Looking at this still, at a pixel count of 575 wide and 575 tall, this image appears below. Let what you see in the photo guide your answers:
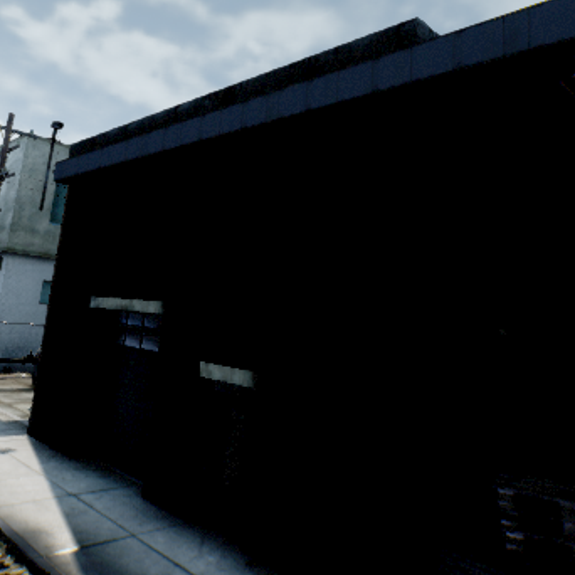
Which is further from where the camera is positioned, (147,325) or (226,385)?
(147,325)

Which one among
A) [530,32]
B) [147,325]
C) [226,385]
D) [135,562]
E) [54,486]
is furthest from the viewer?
[147,325]

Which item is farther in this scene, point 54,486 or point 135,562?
point 54,486

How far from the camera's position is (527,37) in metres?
4.51

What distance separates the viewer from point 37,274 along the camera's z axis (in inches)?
878

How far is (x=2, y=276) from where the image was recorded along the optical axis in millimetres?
21332

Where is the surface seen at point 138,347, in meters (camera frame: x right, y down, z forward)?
(-3.09, 1.14, 11.08)

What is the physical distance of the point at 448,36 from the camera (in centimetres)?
498

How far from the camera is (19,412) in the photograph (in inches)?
595

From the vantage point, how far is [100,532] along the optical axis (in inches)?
317

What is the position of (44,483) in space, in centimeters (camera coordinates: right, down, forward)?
(-430, 333, 973)

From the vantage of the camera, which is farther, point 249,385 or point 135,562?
point 249,385

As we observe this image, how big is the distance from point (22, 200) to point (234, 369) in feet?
56.9

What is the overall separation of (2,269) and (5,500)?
15252 mm

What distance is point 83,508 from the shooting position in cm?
883

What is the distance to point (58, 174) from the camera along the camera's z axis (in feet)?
34.3

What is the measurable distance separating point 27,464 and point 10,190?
15.0 meters

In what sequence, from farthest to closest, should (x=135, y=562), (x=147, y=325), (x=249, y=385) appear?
(x=147, y=325) > (x=249, y=385) > (x=135, y=562)

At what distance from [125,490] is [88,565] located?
293 centimetres

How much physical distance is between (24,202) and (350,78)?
779 inches

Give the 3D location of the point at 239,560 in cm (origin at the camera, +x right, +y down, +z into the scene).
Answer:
(-70, 350, 779)

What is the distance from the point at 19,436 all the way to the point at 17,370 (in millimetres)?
10553

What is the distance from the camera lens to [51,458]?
11.3m
